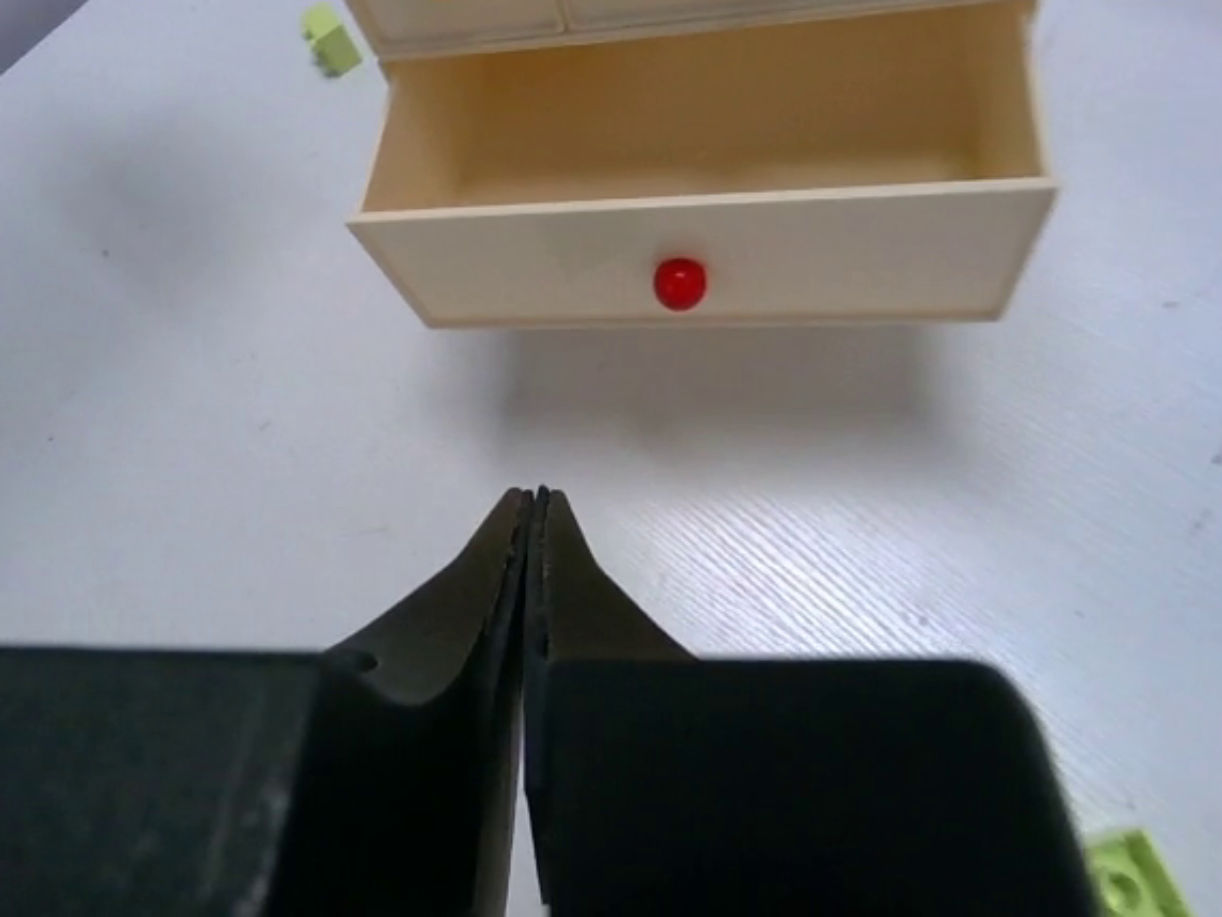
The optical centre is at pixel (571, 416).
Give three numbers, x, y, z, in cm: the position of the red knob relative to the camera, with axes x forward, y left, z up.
[28.9, -3.7, 4.6]
